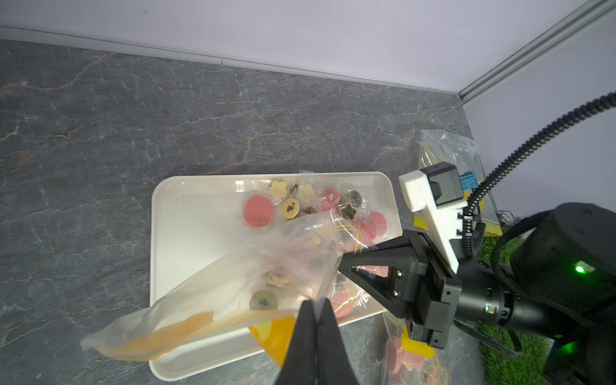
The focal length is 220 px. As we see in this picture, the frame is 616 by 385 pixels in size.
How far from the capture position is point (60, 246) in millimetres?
251

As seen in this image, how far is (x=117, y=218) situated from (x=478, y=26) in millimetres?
701

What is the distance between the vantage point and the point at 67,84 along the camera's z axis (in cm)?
29.4

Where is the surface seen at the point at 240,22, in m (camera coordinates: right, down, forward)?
(-0.112, -0.251, 0.346)

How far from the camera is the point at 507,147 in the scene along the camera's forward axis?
57.9cm

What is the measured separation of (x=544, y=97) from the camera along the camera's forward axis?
1.672ft

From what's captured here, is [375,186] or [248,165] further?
[375,186]

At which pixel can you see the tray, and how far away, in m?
(205, 225), 0.305 m

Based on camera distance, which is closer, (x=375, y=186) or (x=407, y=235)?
(x=407, y=235)

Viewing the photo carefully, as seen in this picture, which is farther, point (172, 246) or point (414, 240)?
point (172, 246)

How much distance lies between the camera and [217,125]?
35.2 centimetres

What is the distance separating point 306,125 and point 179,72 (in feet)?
0.736

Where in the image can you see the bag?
[260, 267]

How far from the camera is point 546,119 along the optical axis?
20.10 inches

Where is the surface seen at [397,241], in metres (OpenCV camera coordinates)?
(0.087, 0.049, 0.217)

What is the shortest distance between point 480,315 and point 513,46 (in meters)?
0.623

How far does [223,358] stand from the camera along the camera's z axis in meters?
0.269

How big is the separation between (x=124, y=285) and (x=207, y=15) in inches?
14.57

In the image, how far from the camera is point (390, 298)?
205 mm
